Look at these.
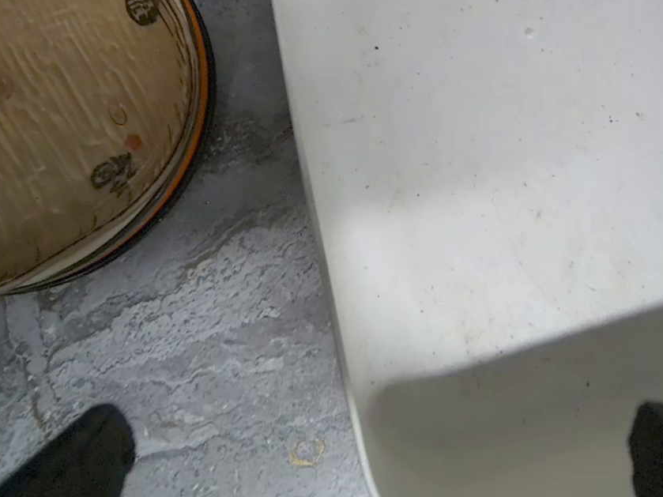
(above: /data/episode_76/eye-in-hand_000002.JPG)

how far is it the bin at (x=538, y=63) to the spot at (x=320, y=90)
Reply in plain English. The 3D distance between the bin at (x=538, y=63) and the spot at (x=320, y=90) comes to 11.1 centimeters.
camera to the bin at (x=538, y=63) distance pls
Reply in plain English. The bin at (x=538, y=63) sits 24.8 centimeters from the camera.
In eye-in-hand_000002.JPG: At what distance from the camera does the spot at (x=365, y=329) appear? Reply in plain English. The camera is separated from the spot at (x=365, y=329) by 23.9 centimeters.
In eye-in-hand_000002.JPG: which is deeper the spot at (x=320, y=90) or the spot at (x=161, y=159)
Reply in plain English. Of the spot at (x=320, y=90) and the spot at (x=161, y=159), the one with the larger depth is the spot at (x=320, y=90).
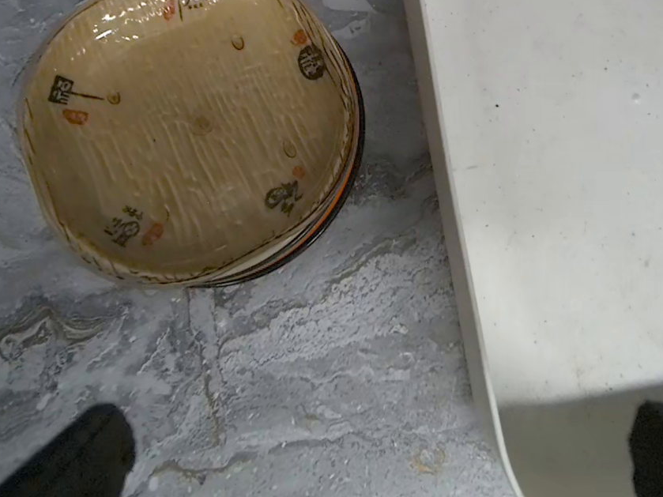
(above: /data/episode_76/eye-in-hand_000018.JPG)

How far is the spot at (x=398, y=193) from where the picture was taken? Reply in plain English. In this image, the depth of the spot at (x=398, y=193) is roughly 28.1 centimeters.
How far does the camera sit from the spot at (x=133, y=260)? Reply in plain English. The distance between the camera and the spot at (x=133, y=260) comes out to 24.9 centimeters.
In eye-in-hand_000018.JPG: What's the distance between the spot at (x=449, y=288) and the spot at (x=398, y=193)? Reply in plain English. A straight line from the spot at (x=449, y=288) to the spot at (x=398, y=193) would be 5.3 centimeters long.
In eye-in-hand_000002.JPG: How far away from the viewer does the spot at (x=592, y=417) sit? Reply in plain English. The camera sees the spot at (x=592, y=417) at a depth of 24.0 centimeters.
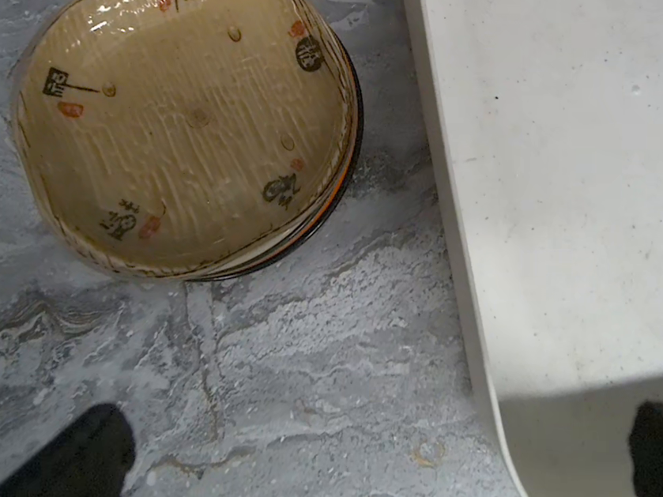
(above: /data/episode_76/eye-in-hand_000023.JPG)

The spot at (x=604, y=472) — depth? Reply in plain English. The spot at (x=604, y=472) is at a depth of 24.8 centimeters.
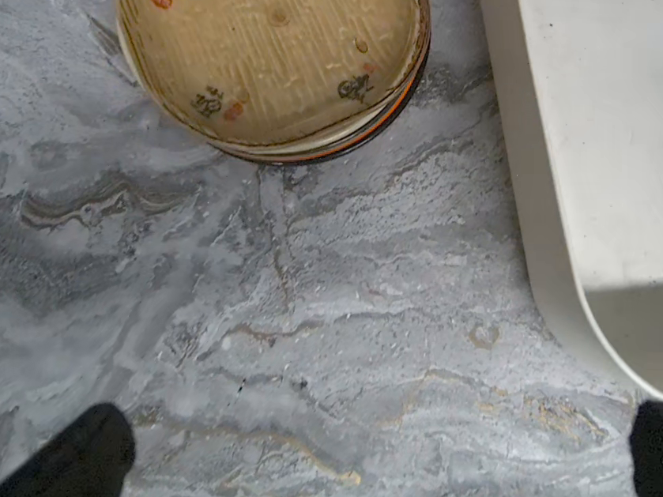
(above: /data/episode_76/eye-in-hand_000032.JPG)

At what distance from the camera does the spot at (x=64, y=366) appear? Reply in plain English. The depth of the spot at (x=64, y=366) is 27.4 centimeters.
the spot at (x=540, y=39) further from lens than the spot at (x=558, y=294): Yes
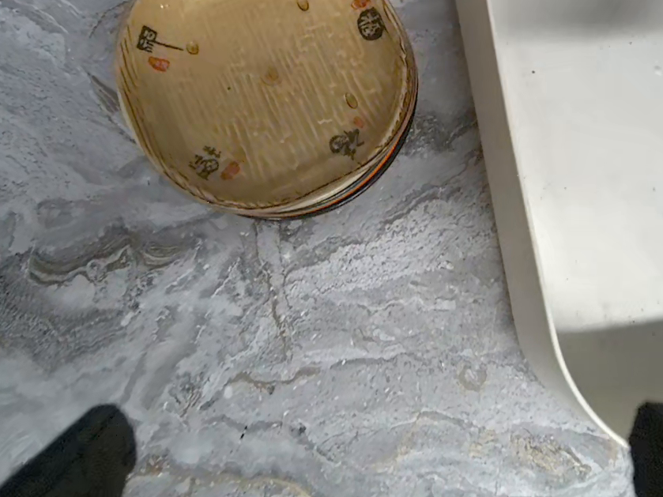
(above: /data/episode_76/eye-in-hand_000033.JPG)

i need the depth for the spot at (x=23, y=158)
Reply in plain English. Along the camera's viewing axis, the spot at (x=23, y=158) is 31.1 centimeters out.
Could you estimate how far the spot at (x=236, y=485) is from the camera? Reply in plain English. In this image, the depth of the spot at (x=236, y=485) is roughly 28.6 centimeters.
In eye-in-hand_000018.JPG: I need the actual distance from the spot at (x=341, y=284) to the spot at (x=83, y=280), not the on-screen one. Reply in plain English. Taking depth into account, the spot at (x=341, y=284) and the spot at (x=83, y=280) are 12.9 centimeters apart.
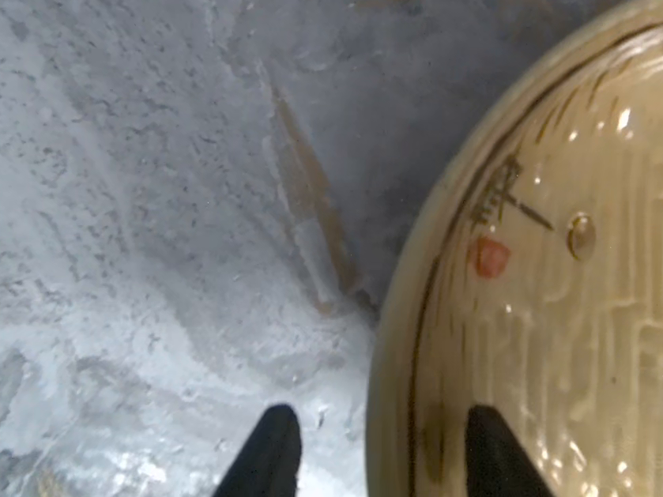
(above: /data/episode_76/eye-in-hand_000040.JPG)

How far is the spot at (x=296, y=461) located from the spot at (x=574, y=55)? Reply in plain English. Going straight from the spot at (x=296, y=461) to the spot at (x=574, y=55) covers 8.1 centimeters.
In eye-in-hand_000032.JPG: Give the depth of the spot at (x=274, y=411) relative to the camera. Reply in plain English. The distance from the camera to the spot at (x=274, y=411) is 26.8 centimeters.
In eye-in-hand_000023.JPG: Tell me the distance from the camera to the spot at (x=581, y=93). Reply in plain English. The depth at the spot at (x=581, y=93) is 27.3 centimeters.
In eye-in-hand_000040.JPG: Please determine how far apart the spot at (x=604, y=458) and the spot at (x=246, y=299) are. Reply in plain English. Straight-line distance, the spot at (x=604, y=458) to the spot at (x=246, y=299): 8.3 centimeters.
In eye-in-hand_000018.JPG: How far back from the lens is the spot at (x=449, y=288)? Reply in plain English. By my estimate, the spot at (x=449, y=288) is 27.3 centimeters from the camera.
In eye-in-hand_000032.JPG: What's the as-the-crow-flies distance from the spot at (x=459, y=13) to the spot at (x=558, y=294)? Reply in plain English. The real-world distance between the spot at (x=459, y=13) and the spot at (x=558, y=294) is approximately 16.5 centimeters.
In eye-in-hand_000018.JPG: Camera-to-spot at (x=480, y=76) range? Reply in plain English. The estimated depth of the spot at (x=480, y=76) from the camera is 28.2 centimeters.
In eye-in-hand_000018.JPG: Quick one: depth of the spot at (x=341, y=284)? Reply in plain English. Looking through the camera, the spot at (x=341, y=284) is about 27.7 centimeters away.
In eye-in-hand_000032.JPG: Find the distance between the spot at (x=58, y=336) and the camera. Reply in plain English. The depth at the spot at (x=58, y=336) is 27.6 centimeters.
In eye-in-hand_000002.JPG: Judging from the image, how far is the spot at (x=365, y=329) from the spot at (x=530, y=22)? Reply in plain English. The 3D distance between the spot at (x=365, y=329) and the spot at (x=530, y=22) comes to 16.3 centimeters.
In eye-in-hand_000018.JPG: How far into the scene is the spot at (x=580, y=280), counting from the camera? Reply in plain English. The spot at (x=580, y=280) appears at a camera distance of 26.4 centimeters.
